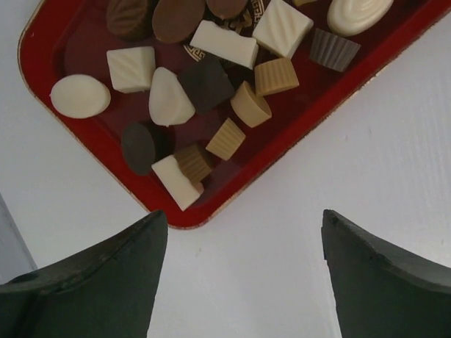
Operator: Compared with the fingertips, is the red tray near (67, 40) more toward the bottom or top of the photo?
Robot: The red tray near (67, 40) is nearer the top of the photo than the fingertips.
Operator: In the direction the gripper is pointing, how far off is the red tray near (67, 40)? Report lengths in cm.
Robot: 12.4 cm in the pointing direction.
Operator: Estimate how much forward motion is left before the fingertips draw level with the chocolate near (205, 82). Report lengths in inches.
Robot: 3.1 in from the fingertips.
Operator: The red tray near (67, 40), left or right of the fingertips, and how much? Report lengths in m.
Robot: It's 0.119 m left.
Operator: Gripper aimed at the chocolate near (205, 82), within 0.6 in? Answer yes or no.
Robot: no
